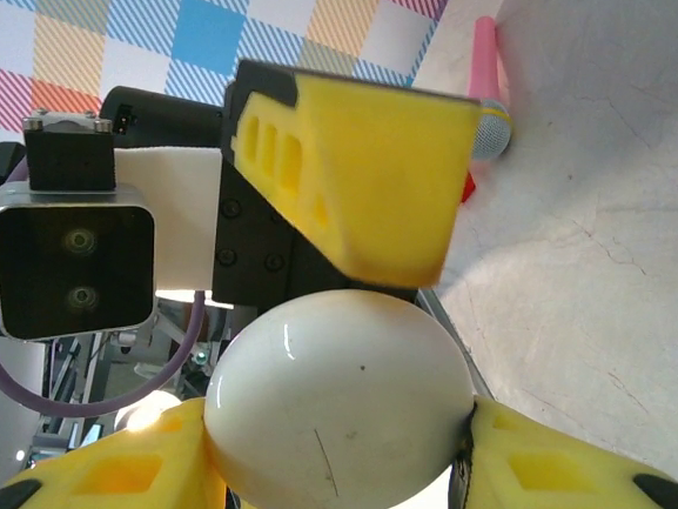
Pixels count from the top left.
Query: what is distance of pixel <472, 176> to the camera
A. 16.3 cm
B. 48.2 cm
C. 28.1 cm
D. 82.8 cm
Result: B. 48.2 cm
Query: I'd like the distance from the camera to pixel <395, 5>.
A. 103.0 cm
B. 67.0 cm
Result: B. 67.0 cm
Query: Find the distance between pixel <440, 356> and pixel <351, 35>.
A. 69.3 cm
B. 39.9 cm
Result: A. 69.3 cm
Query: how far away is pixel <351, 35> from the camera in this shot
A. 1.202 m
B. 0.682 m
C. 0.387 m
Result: B. 0.682 m
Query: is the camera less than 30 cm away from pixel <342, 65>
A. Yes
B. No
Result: B. No
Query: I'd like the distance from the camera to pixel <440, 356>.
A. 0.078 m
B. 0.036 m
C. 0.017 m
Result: A. 0.078 m
